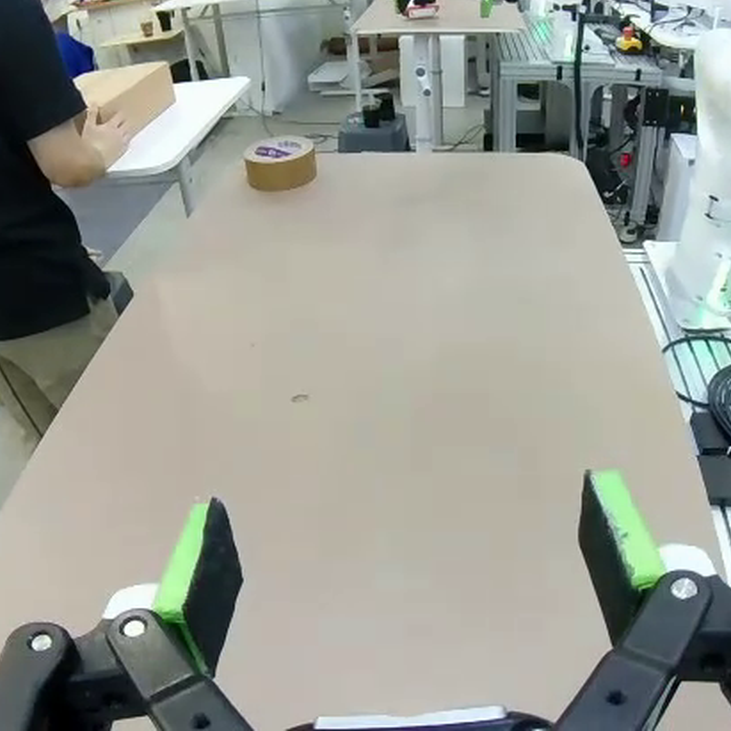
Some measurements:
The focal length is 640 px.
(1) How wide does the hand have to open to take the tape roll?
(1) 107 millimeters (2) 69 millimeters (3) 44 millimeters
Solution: (1) 107 millimeters
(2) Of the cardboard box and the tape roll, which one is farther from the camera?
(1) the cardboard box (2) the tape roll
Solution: (1) the cardboard box
